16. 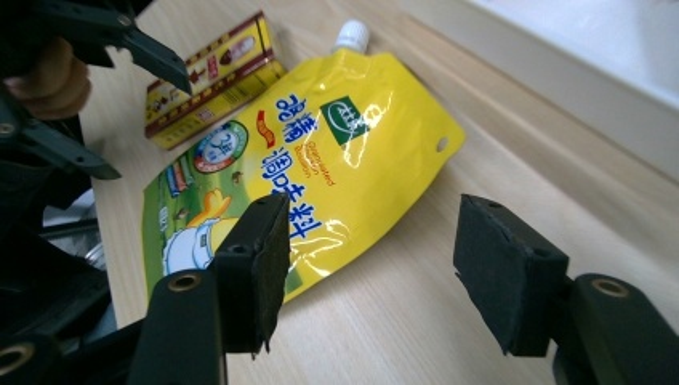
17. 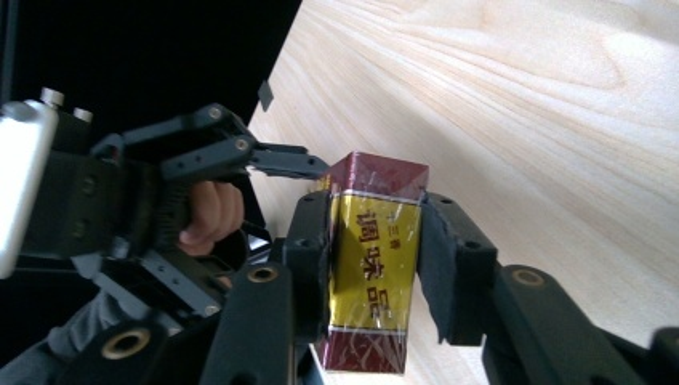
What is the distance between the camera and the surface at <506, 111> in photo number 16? 0.176 m
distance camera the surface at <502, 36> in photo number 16 0.148 m
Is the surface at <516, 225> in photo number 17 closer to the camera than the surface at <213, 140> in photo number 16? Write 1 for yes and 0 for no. 1
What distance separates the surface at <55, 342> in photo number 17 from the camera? 0.382 m
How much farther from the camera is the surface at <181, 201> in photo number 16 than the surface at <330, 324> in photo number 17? 0.131 m
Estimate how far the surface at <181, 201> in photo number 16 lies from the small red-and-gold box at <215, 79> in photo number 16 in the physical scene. 0.095 m
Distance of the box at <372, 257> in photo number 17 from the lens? 0.094 m
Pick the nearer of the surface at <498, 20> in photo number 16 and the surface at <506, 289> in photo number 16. the surface at <506, 289> in photo number 16
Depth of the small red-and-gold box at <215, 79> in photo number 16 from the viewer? 0.255 m
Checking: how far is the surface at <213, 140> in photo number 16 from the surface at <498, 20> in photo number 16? 0.184 m
